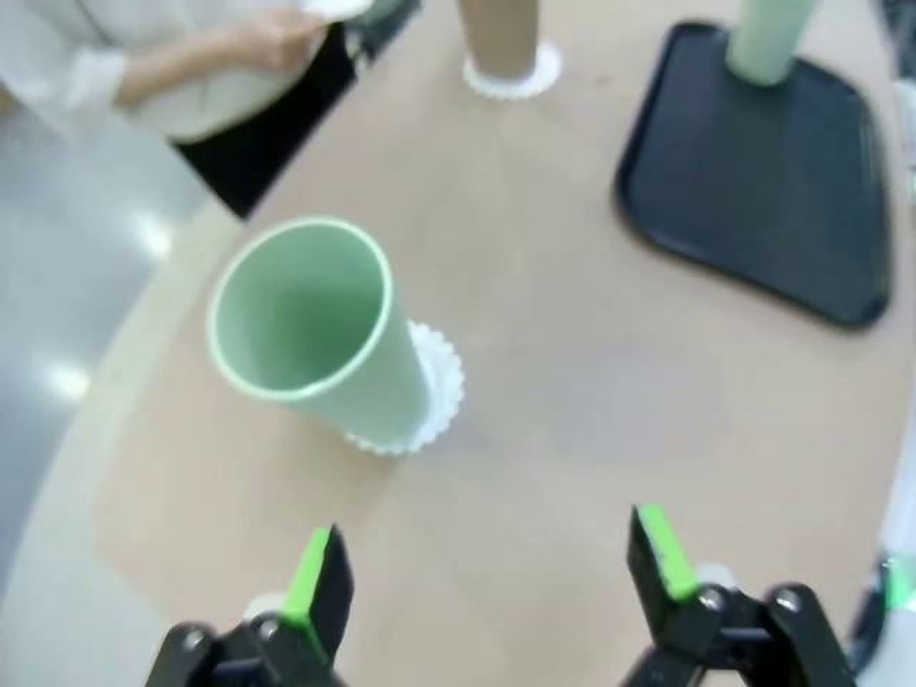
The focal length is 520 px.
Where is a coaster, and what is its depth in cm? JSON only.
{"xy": [444, 372], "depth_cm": 37.0}
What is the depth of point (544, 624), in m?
0.304
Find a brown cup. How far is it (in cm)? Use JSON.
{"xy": [501, 27], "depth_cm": 39.8}
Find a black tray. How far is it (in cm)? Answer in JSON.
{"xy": [754, 182], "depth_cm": 39.4}
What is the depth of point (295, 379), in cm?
29.6
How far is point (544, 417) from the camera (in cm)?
35.2
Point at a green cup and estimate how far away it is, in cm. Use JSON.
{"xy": [307, 325], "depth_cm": 29.5}
